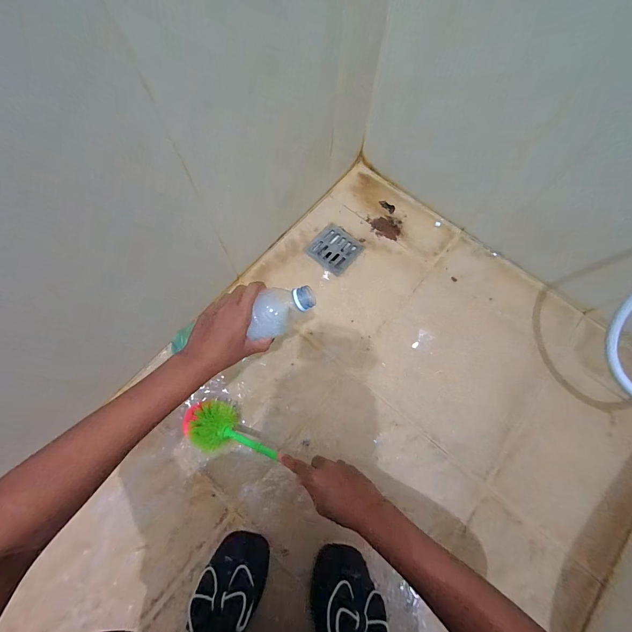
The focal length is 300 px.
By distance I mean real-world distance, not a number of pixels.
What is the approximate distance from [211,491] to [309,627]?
0.23 m

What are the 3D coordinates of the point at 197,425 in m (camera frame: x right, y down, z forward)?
(-0.189, 0.175, 0.477)

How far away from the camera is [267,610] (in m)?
0.44

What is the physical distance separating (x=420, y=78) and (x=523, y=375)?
58.2cm

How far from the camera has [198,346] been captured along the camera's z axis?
342mm

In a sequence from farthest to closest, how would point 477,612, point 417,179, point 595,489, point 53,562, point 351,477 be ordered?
point 417,179
point 595,489
point 53,562
point 351,477
point 477,612

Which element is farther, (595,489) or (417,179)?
(417,179)

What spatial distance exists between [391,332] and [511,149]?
38.5cm

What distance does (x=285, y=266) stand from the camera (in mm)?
648

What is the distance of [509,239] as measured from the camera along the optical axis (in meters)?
0.62

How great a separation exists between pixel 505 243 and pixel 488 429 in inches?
14.96

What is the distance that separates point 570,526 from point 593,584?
0.08m

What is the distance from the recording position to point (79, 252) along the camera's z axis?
1.055 feet

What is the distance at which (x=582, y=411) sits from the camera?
542 mm

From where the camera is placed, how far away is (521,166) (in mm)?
527

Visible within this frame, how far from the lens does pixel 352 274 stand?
0.65m

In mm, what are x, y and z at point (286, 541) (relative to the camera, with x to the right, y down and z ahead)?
(-48, 360, 478)

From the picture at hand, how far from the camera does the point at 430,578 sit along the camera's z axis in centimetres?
30.2

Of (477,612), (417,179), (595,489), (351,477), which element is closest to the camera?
(477,612)

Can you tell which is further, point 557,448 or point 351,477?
point 557,448

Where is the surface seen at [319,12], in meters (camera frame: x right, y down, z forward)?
(0.004, -0.377, 0.373)

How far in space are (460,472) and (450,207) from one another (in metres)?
0.54

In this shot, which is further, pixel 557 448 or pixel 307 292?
pixel 557 448
